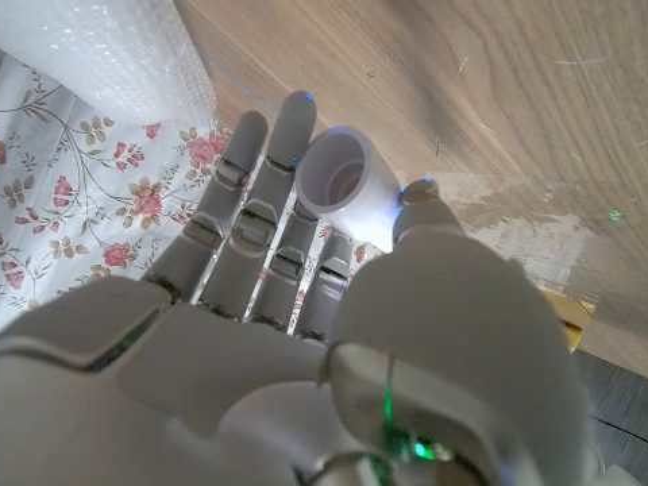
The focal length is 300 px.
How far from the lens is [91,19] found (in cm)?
19.4

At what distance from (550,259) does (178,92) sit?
498 mm

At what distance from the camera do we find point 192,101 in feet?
1.210

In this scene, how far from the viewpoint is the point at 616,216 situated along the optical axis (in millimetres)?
276

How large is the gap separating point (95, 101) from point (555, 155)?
17.65 inches

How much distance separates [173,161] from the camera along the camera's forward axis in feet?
2.069

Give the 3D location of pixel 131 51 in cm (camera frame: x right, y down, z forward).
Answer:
(-16.4, -14.9, 24.2)

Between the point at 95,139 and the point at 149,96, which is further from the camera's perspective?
the point at 95,139

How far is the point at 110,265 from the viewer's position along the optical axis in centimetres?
61.5

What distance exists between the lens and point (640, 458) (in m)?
1.605

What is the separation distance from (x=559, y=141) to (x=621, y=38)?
8.1 centimetres

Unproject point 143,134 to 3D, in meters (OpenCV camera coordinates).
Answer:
(-0.376, -0.209, 0.592)

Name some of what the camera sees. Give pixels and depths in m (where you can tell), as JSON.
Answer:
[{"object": "white tube", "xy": [342, 169]}, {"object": "bubble wrap", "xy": [96, 47], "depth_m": 0.224}]

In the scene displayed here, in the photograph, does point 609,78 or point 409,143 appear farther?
point 409,143

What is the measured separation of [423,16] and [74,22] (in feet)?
0.748

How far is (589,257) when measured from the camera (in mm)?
363

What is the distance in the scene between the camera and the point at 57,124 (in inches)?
20.18

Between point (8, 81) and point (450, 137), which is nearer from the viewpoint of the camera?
point (450, 137)
